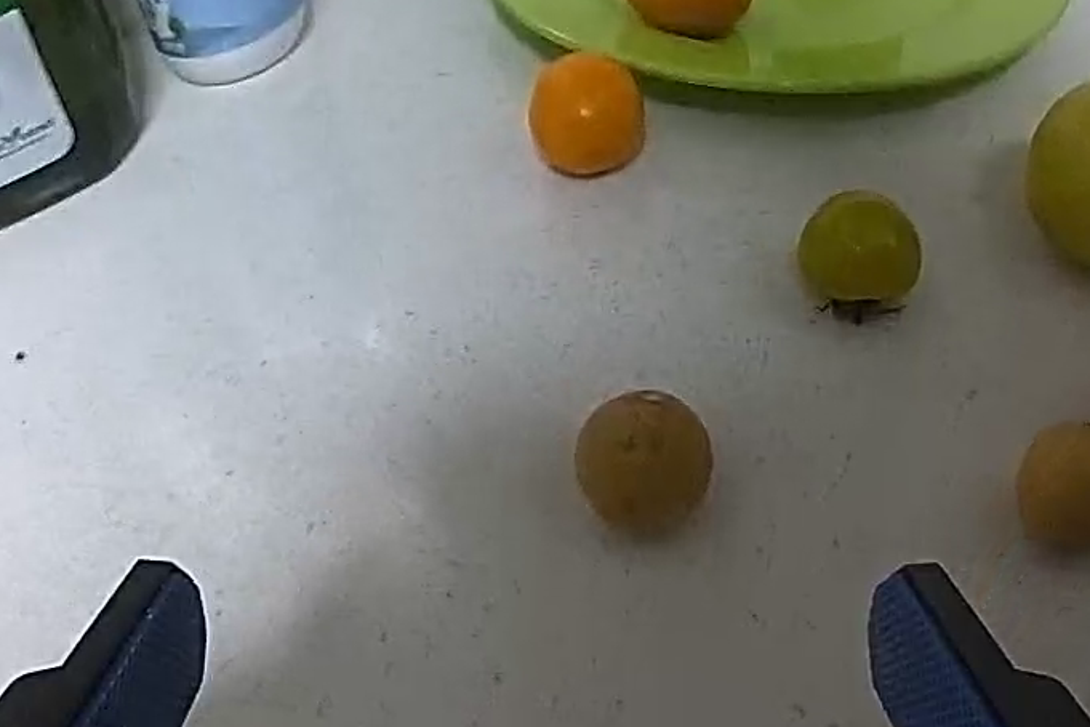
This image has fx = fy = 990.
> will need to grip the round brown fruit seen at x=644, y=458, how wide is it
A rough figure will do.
Maybe 0.03 m.
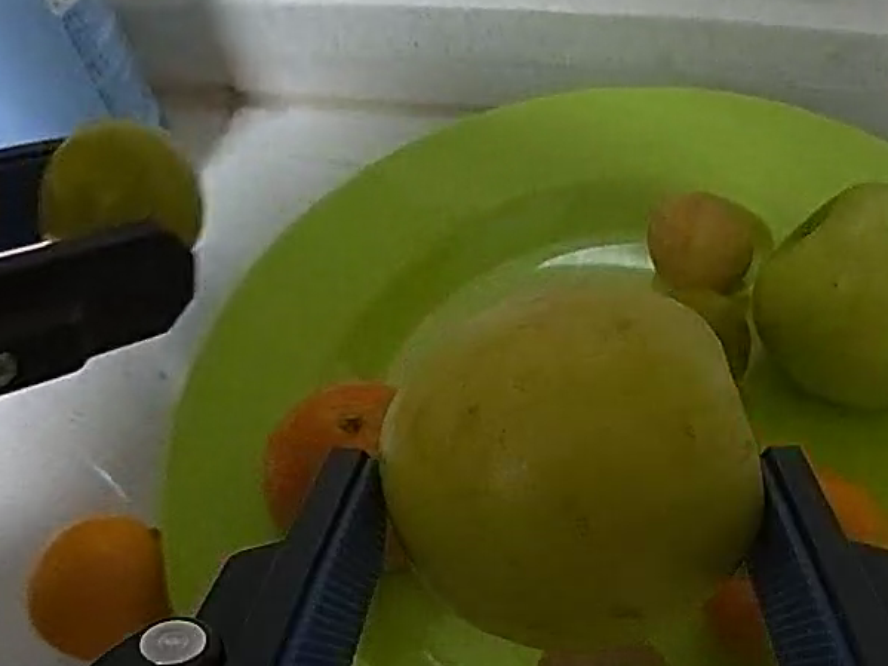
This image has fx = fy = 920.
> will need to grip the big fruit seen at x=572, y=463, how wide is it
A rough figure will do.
Maybe 0.04 m.
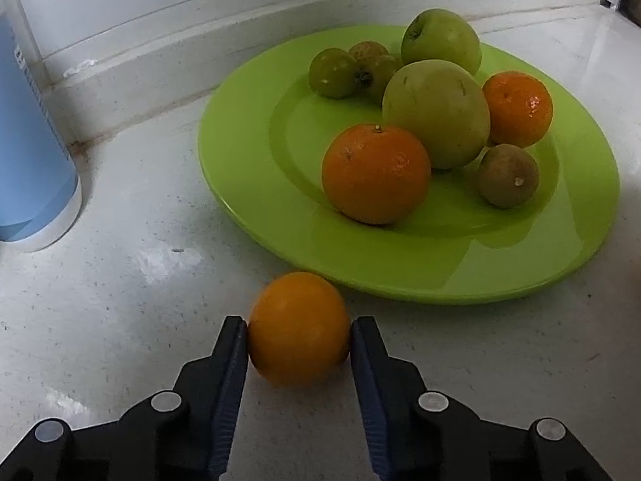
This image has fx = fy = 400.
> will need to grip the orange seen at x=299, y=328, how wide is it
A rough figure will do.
Maybe 0.03 m.
